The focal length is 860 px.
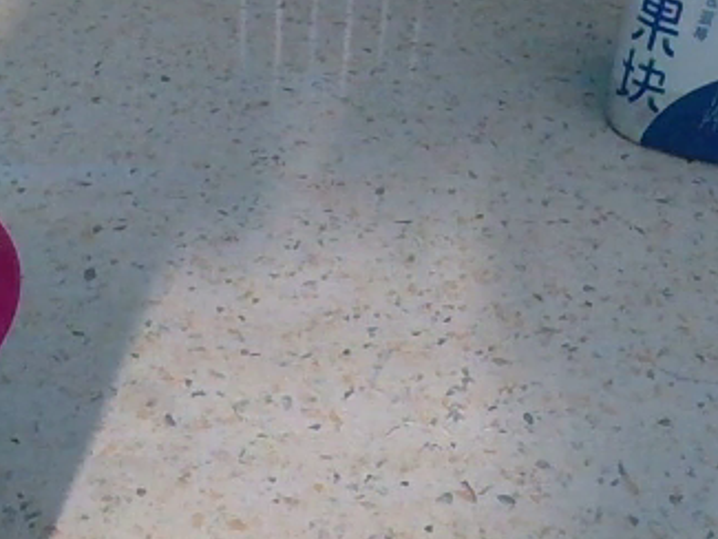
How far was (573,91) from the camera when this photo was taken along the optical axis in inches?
13.41

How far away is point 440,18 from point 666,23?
0.12 meters

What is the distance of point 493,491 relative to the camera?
0.660ft

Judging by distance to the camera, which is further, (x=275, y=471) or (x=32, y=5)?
(x=32, y=5)

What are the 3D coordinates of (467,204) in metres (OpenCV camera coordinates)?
(0.035, -0.021, 0.282)

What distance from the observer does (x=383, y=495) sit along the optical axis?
19.7cm

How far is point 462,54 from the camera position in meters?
0.35

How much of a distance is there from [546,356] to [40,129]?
0.18 m

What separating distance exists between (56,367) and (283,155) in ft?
0.36

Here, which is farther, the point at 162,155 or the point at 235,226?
the point at 162,155

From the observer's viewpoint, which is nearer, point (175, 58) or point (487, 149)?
point (487, 149)

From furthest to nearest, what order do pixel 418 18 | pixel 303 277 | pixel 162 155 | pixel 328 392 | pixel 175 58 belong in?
pixel 418 18
pixel 175 58
pixel 162 155
pixel 303 277
pixel 328 392

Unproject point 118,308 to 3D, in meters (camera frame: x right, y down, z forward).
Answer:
(-0.066, 0.011, 0.235)

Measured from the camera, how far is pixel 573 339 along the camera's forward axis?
241 mm

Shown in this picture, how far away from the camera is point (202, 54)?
338 millimetres

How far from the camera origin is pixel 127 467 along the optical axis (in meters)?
0.20

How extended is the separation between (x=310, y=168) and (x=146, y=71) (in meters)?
0.08

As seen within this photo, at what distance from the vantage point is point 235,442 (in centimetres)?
20.5

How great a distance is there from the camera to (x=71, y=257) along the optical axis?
0.813 feet

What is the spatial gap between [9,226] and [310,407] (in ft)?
0.36

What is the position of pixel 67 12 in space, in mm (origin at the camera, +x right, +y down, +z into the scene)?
(-117, -103, 353)

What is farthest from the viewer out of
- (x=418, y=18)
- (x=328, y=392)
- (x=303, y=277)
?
(x=418, y=18)

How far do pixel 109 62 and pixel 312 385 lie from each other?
17.1 cm
